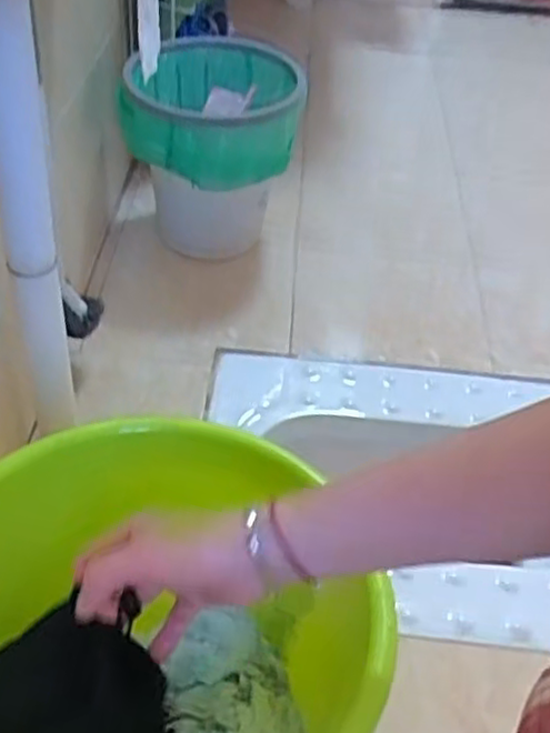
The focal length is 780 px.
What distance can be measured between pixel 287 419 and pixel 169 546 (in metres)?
0.631

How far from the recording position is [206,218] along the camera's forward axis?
116.7 cm

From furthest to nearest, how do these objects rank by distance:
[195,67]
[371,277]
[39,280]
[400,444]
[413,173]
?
[413,173], [371,277], [195,67], [400,444], [39,280]

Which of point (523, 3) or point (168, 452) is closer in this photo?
point (168, 452)

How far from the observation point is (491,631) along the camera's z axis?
855mm

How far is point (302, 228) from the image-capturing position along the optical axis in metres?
1.293

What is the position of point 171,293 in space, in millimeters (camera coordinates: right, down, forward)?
(-160, -113, 1199)

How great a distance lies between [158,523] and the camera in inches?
17.66

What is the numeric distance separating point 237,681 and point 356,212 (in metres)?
0.942

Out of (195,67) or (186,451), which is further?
(195,67)

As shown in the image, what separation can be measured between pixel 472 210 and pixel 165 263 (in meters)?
0.621

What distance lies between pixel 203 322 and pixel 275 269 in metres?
0.141

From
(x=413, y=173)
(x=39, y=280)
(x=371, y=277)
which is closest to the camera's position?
(x=39, y=280)

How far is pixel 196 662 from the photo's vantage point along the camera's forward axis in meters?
0.653

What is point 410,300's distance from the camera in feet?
4.313

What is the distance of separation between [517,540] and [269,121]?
0.758 m

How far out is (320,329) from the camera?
4.182 ft

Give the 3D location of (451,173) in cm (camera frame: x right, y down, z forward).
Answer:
(33.1, -36.2, 148.4)

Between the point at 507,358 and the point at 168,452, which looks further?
the point at 507,358

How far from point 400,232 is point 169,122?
1.671 ft

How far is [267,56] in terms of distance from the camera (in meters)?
1.173

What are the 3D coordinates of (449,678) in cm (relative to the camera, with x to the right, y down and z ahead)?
(17.5, 31.3, 77.9)

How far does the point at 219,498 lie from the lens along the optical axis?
607 mm
